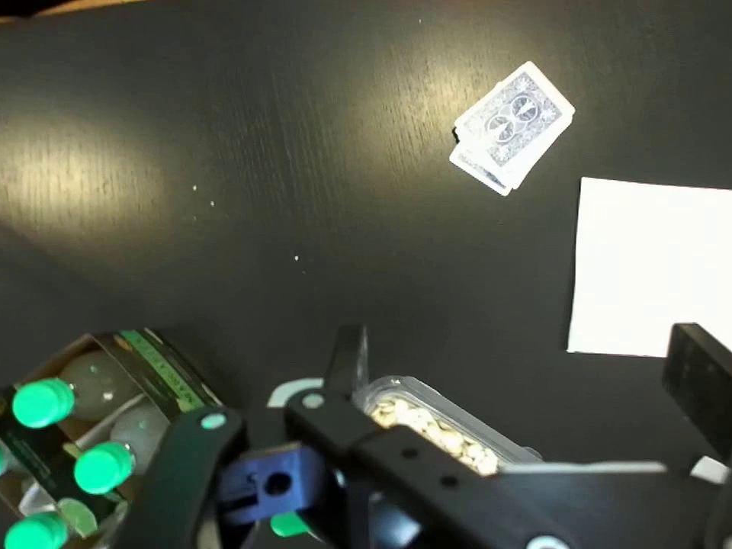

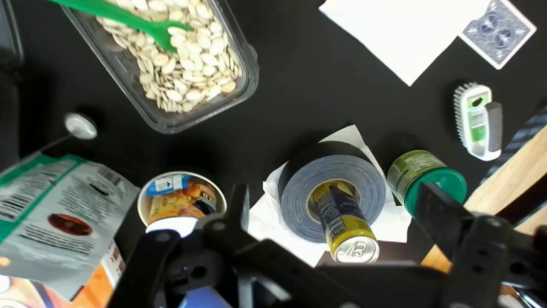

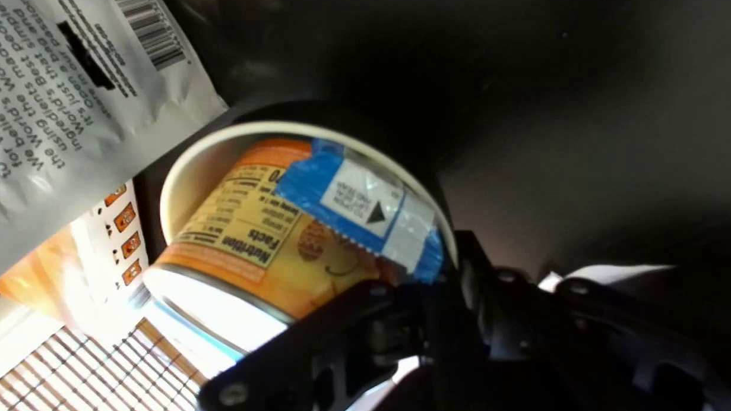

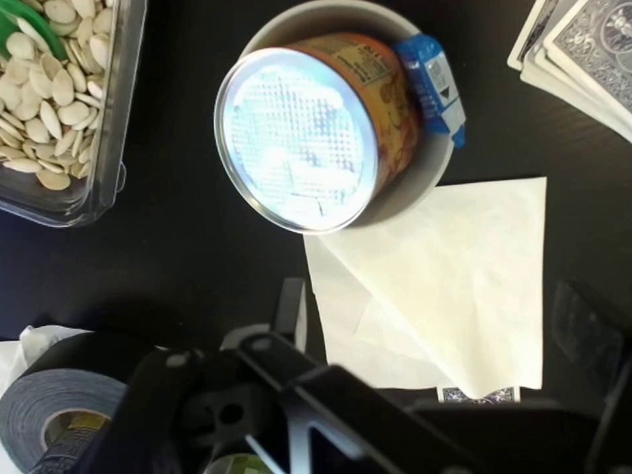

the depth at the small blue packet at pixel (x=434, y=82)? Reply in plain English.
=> The range from the camera to the small blue packet at pixel (x=434, y=82) is 0.201 meters.
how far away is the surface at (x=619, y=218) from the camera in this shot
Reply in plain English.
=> Looking through the camera, the surface at (x=619, y=218) is about 0.301 meters away.
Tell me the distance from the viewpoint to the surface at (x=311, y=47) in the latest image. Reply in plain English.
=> From the lens, the surface at (x=311, y=47) in the latest image is about 0.200 meters away.
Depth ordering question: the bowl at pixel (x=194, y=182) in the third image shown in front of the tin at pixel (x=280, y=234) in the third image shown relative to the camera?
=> nope
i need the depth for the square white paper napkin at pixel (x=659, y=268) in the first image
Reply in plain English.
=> Seen from the camera, the square white paper napkin at pixel (x=659, y=268) in the first image lies at a depth of 0.495 meters.
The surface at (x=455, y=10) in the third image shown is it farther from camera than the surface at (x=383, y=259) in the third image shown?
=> yep
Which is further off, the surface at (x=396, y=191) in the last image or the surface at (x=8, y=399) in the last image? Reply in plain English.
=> Depth comparison of the surface at (x=396, y=191) in the last image and the surface at (x=8, y=399) in the last image: the farther is the surface at (x=8, y=399) in the last image.
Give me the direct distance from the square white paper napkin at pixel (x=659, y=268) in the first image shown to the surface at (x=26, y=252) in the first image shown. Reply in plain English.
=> The square white paper napkin at pixel (x=659, y=268) in the first image shown and the surface at (x=26, y=252) in the first image shown sit about 0.566 meters from each other.
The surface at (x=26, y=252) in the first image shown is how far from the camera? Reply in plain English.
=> The range from the camera to the surface at (x=26, y=252) in the first image shown is 0.516 meters.
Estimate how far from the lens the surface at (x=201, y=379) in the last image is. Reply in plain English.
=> The camera is separated from the surface at (x=201, y=379) in the last image by 0.105 meters.
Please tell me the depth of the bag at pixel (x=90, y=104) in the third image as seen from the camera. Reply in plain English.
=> The bag at pixel (x=90, y=104) in the third image has a depth from the camera of 0.171 meters.
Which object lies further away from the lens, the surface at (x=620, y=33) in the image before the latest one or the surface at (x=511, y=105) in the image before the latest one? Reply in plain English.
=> For the surface at (x=620, y=33) in the image before the latest one versus the surface at (x=511, y=105) in the image before the latest one, the deeper object is the surface at (x=511, y=105) in the image before the latest one.
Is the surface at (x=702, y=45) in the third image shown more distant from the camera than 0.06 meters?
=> yep
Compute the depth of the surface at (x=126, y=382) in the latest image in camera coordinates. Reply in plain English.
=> The estimated depth of the surface at (x=126, y=382) in the latest image from the camera is 0.357 meters.
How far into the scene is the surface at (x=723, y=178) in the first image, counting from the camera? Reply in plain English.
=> The camera is separated from the surface at (x=723, y=178) in the first image by 0.497 meters.
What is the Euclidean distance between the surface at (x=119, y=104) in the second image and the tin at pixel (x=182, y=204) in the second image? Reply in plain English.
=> The surface at (x=119, y=104) in the second image and the tin at pixel (x=182, y=204) in the second image sit about 0.161 meters from each other.
